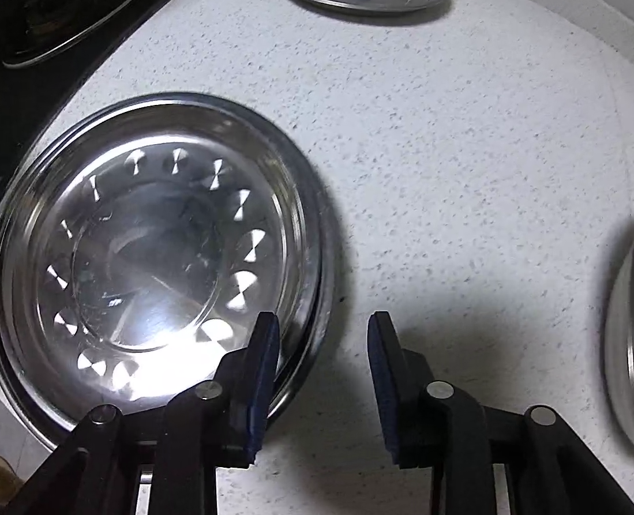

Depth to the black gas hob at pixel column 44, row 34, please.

238 millimetres

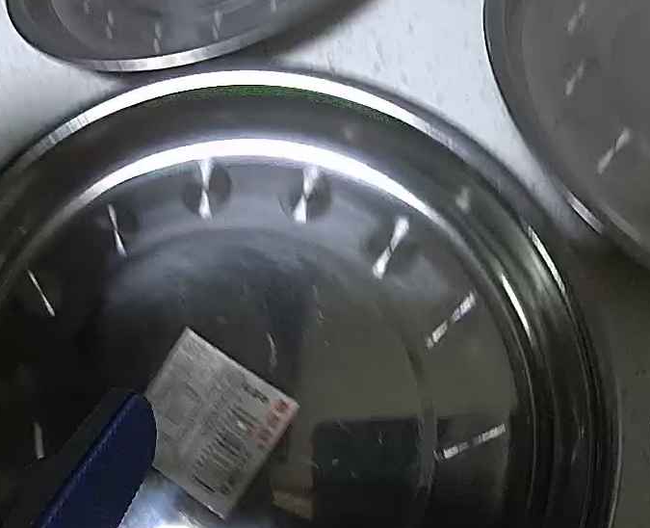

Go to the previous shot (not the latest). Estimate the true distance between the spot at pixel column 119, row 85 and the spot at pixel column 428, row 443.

291 millimetres

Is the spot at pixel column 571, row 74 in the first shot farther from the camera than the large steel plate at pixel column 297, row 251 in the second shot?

yep

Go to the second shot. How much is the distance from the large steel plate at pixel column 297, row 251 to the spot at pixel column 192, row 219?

36 millimetres

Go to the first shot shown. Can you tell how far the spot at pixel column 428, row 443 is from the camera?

69 millimetres

